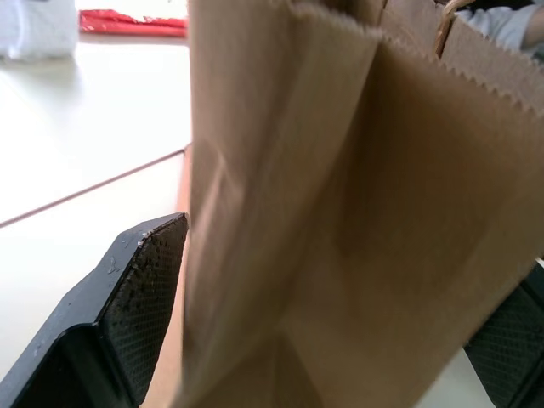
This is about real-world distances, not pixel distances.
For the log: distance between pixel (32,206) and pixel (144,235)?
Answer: 0.158 metres
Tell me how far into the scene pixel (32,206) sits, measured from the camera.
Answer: 0.191 metres
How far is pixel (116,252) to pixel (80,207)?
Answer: 0.149 metres
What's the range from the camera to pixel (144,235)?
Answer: 0.073 metres
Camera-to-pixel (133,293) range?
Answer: 0.065 metres
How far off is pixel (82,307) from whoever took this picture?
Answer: 0.059 metres
